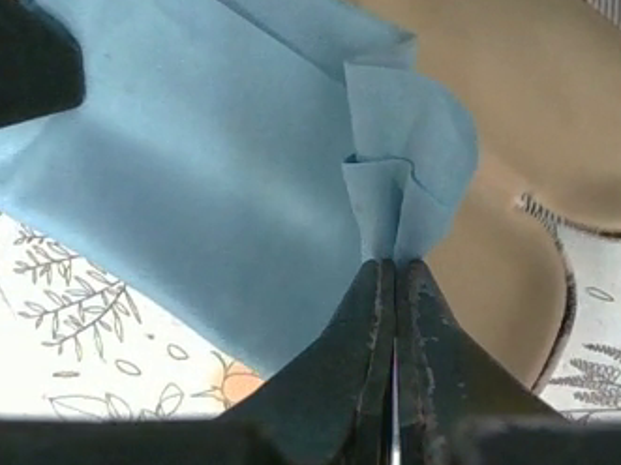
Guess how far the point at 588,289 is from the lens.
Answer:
198 mm
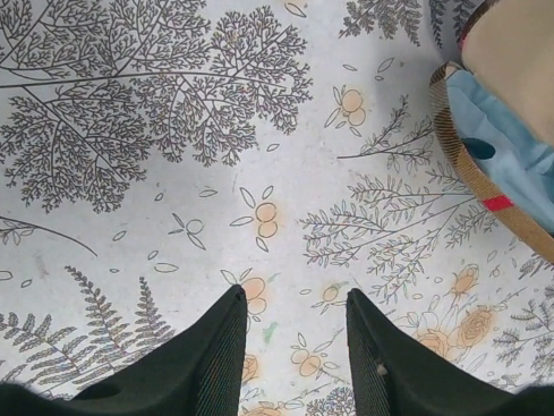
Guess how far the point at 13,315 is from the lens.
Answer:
186 mm
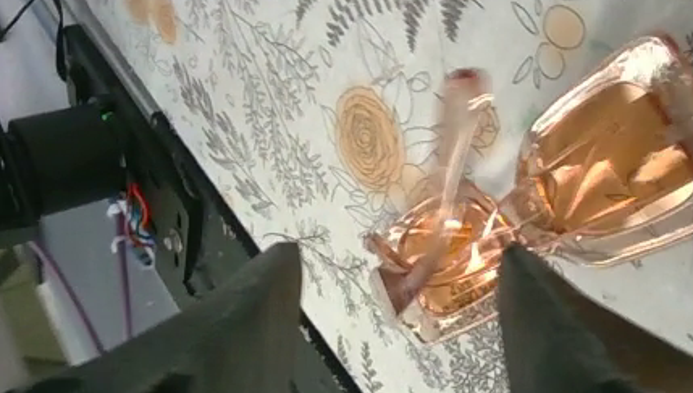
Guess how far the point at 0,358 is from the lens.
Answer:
2278 mm
